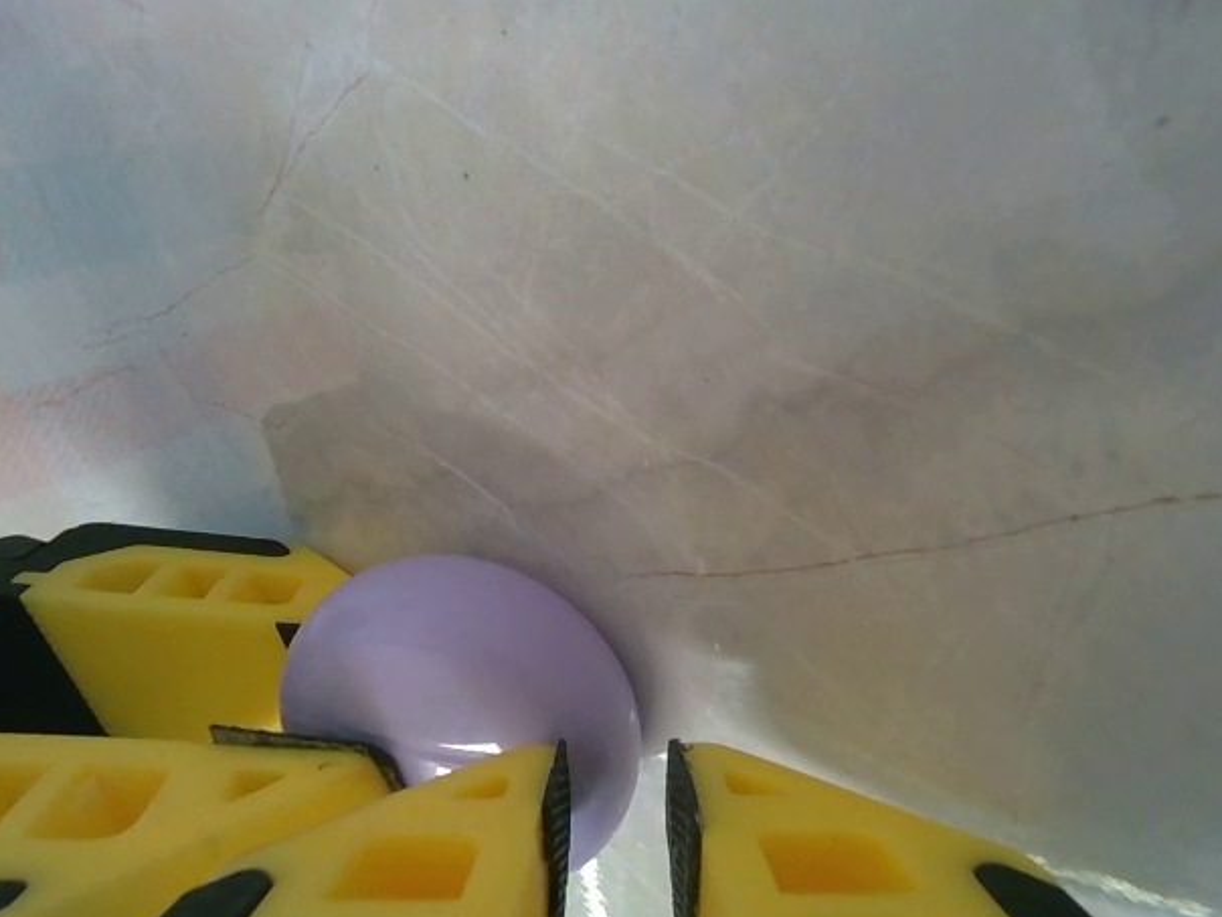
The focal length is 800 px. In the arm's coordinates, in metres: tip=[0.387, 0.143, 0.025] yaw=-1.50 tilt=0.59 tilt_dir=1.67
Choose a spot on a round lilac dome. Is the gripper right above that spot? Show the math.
Round lilac dome: pixel (452, 675)
Where the gripper would land: (623, 775)
Error right in the picture ~ -0.019 m
Error up in the picture ~ 0.011 m
Picture right, in the arm's axes = (cos(yaw), sin(yaw)) = (cos(-1.50), sin(-1.50)) = (0.071, -0.997)
Picture up, in the arm's axes = (-sin(yaw), cos(yaw)) = (0.997, 0.071)
Move = error right * picture right + error up * picture up = -0.019 * (0.071, -0.997) + 0.011 * (0.997, 0.071) = (0.010, 0.020) m
Goal = tip + move = (0.387, 0.143) + (0.010, 0.020) = (0.397, 0.163) m
Length of the move = sqrt(0.010**2 + 0.020**2) = 0.022 m
Lined up (within 0.02 m)? 0.022 >= 0.02, so no
